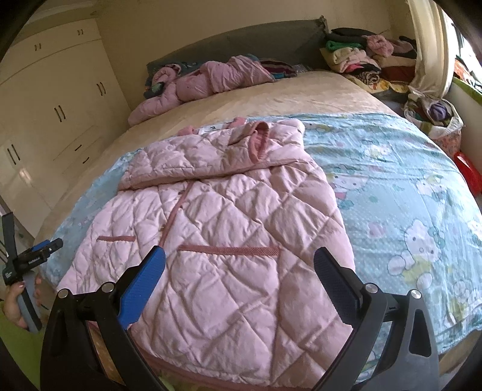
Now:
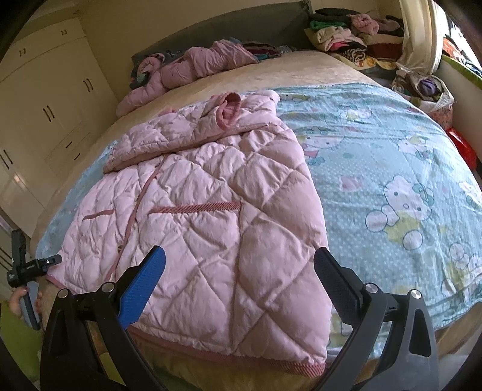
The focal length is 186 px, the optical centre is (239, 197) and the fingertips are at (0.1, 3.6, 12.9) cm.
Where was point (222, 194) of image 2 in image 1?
[260, 238]
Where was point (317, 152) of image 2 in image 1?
[345, 194]
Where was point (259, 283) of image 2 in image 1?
[301, 328]
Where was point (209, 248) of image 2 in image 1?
[250, 293]
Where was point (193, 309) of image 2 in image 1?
[237, 351]
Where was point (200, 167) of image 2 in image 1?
[232, 203]
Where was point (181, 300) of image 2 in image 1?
[224, 343]
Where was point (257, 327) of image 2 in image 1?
[297, 364]
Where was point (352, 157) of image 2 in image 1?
[378, 200]
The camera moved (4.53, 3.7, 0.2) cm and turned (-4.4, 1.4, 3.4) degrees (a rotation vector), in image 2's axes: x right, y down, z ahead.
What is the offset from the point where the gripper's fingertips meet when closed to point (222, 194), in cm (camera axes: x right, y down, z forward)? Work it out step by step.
Same point in image 1: (260, 238)
Lens distortion: small
Corrected for the turn = (260, 238) rotated by (4.4, -1.4, -3.4) degrees = (257, 222)
Shift in x = 257 - 222 = 35 px
Pixels from centre = 257 - 239 = 18 px
Depth = (focal length * move right - pixels from centre * move ahead) / shift = (186 * 4.53 - 18 * 0.2) / 35 = (842.58 - 3.6) / 35 = 838.98 / 35 = 24.0 cm
Right of the camera = (x - centre x) * depth / focal length = (222 - 239) * 24.0 / 186 = -2.2 cm
Down from the camera = (y - centre y) * depth / focal length = (194 - 197) * 24.0 / 186 = -0.4 cm
From the fingertips = (right, down, depth) - fingertips = (-2.2, -0.4, 24.0) - (0.1, 3.6, 12.9) = (-2.3, -4.0, 11.1) cm
Between the fingers? no
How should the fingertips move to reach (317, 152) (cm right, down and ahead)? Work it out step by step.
Same point in image 1: (345, 194)
Lens distortion: too large to triangulate
Depth: about 28.1 cm
Right of the camera: about 12.8 cm
Down from the camera: about -7.4 cm
From the fingertips = (right, down, depth) - fingertips = (12.8, -7.4, 28.1) - (0.1, 3.6, 12.9) = (12.7, -11.0, 15.2) cm
Between the fingers? no
